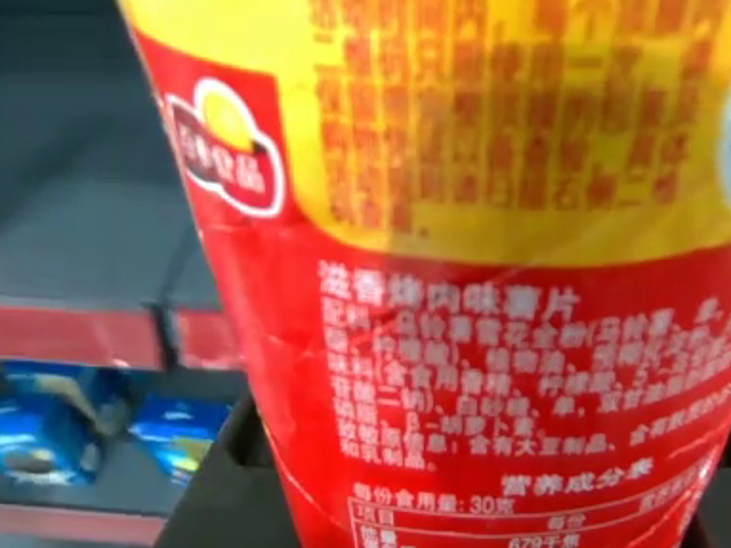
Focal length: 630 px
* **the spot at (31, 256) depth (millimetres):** 479
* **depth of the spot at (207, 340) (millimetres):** 430
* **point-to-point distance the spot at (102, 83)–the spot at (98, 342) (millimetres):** 302
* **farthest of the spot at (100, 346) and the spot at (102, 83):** spot at (102, 83)
